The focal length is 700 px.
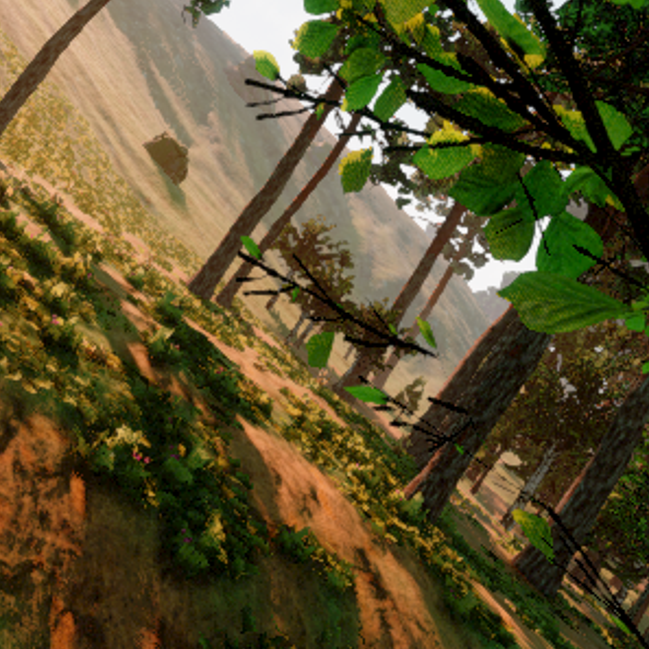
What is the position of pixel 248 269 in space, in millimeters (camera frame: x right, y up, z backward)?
(-3861, 2773, -34337)

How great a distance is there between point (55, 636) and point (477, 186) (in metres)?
5.67

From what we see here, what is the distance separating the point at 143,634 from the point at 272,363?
11735 mm

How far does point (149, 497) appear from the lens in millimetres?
8071

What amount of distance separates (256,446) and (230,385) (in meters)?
1.30

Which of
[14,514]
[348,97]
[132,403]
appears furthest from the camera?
[132,403]

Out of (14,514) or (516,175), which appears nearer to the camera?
(516,175)

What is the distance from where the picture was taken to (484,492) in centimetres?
6034

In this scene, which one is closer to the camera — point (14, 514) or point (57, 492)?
point (14, 514)

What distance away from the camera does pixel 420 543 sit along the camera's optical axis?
1319cm

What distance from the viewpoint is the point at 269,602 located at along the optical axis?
8786mm

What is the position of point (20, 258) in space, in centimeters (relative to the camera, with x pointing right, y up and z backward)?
(-463, 97, -1001)

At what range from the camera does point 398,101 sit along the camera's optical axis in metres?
2.65

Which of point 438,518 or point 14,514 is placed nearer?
point 14,514

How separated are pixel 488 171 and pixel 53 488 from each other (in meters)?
5.99

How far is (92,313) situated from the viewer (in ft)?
34.9

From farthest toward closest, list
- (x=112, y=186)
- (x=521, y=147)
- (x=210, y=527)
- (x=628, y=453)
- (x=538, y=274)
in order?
(x=112, y=186)
(x=628, y=453)
(x=210, y=527)
(x=538, y=274)
(x=521, y=147)

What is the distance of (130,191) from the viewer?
37742 mm

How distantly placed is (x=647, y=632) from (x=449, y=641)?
20.5m

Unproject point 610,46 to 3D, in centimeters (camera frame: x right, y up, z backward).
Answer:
(526, 531, -1387)

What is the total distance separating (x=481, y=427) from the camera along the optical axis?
16.1 m

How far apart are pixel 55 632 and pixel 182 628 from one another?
1603 millimetres

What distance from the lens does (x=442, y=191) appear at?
44.3m
